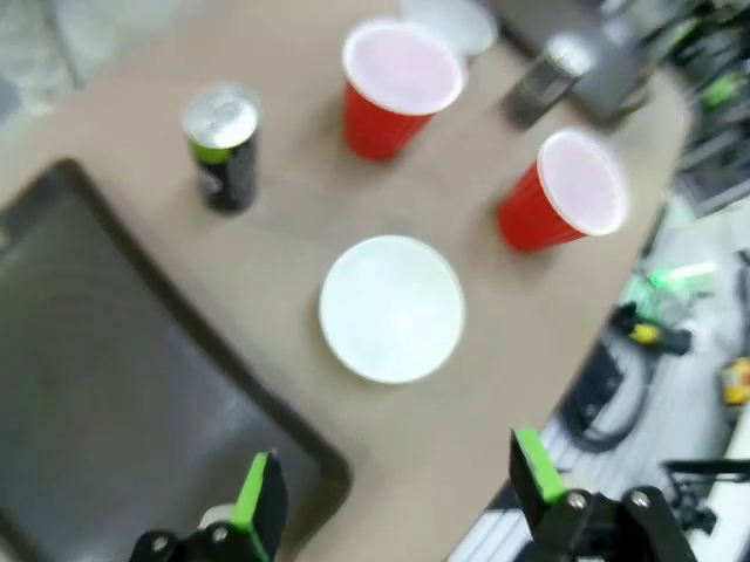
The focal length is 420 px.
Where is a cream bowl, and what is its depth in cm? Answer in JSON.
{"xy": [391, 308], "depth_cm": 35.6}
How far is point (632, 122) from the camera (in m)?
0.497
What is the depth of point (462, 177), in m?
0.409
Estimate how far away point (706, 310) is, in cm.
67.7
